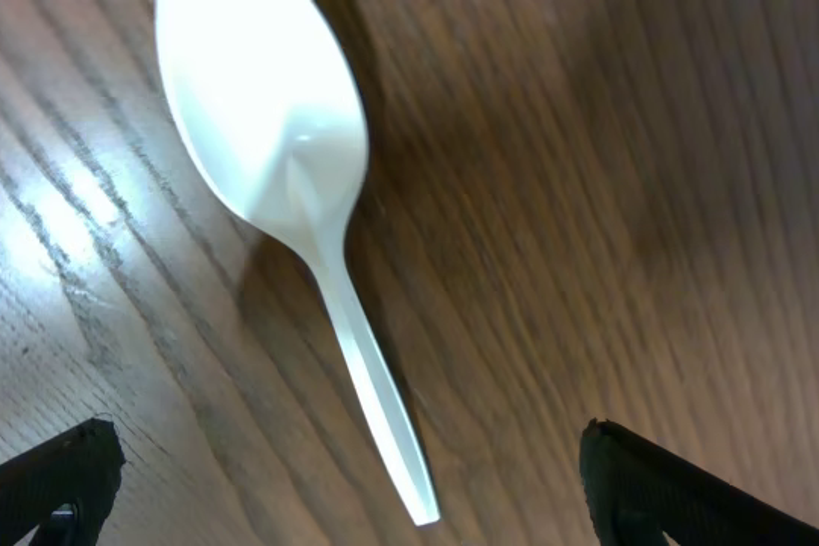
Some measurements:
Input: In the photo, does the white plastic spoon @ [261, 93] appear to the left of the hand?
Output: Yes.
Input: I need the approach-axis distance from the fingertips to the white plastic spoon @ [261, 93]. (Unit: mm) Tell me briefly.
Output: The gripper's remaining advance to be level with the white plastic spoon @ [261, 93] is 40 millimetres.
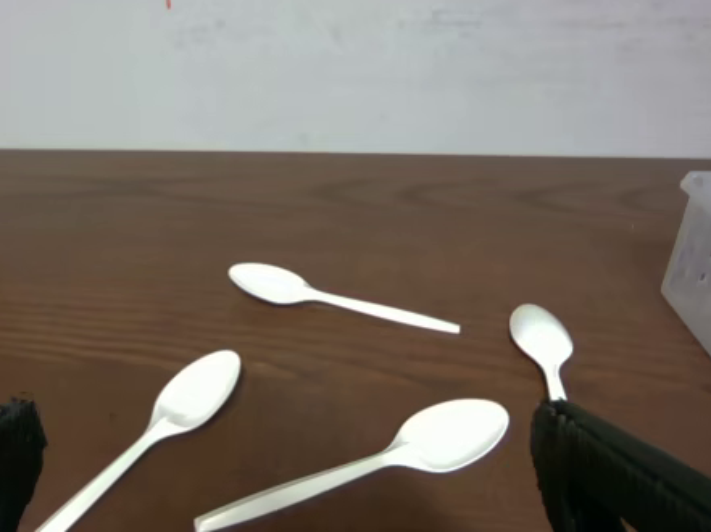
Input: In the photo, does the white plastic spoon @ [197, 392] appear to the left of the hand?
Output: Yes.
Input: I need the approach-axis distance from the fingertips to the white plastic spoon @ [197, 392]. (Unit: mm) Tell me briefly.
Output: The gripper's remaining advance to be level with the white plastic spoon @ [197, 392] is 164 millimetres.
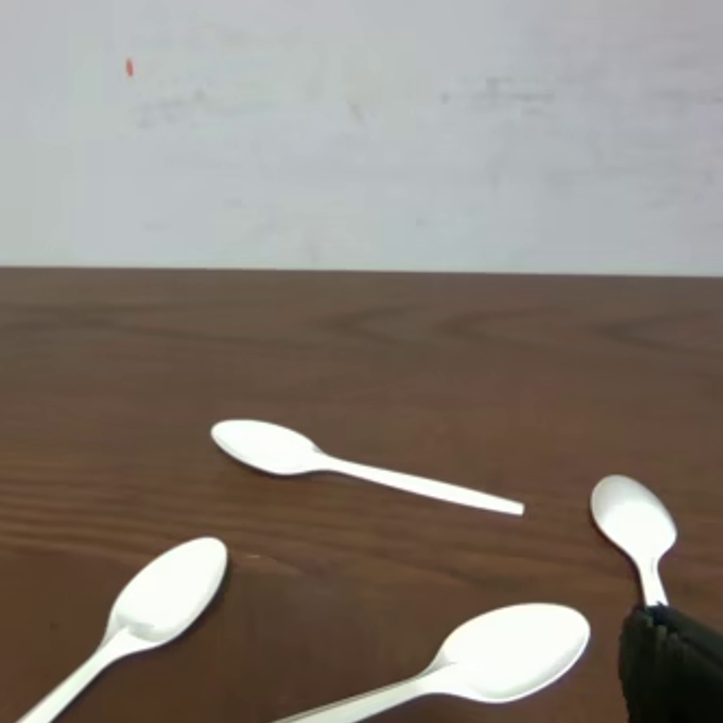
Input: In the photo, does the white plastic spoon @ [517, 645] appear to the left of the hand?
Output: No.
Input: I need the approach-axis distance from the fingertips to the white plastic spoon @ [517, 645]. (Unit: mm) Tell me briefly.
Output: The gripper's remaining advance to be level with the white plastic spoon @ [517, 645] is 133 millimetres.
